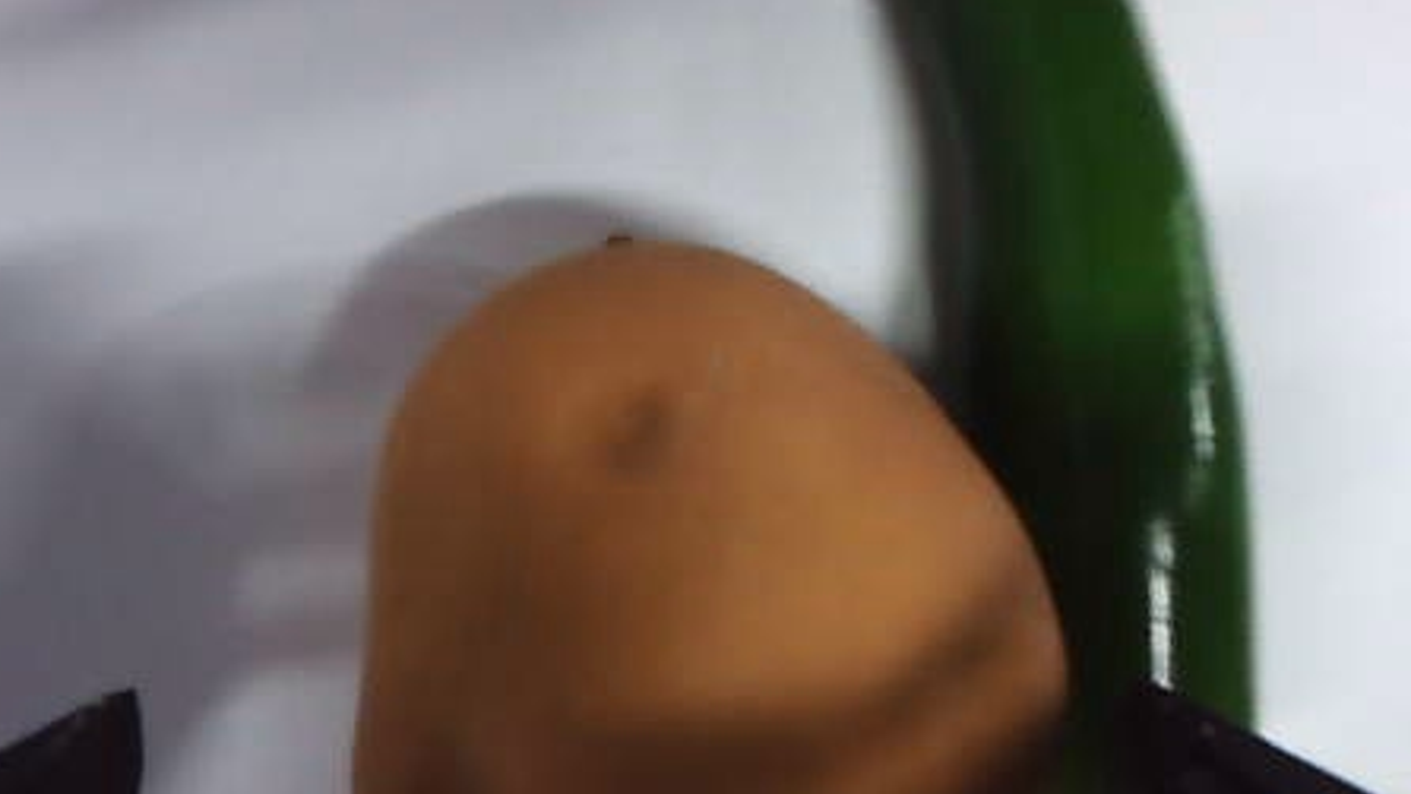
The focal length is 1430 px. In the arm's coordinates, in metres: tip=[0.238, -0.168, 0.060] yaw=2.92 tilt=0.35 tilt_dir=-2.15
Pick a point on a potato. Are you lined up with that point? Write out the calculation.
Potato: pixel (703, 732)
Spot straight below the gripper: (630, 735)
Error right in the picture: about 0.003 m
Error up in the picture: about 0.004 m
Picture right, in the arm's axes = (cos(yaw), sin(yaw)) = (cos(2.92), sin(2.92)) = (-0.976, 0.220)
Picture up, in the arm's axes = (-sin(yaw), cos(yaw)) = (-0.220, -0.976)
Move = error right * picture right + error up * picture up = 0.003 * (-0.976, 0.220) + 0.004 * (-0.220, -0.976) = (-0.004, -0.003) m
Goal = tip + move = (0.238, -0.168) + (-0.004, -0.003) = (0.234, -0.171) m
Distance to move = sqrt((-0.004)^2 + (-0.003)^2) = 0.005 m
Lined up (within 0.02 m)? 0.005 < 0.02, so yes
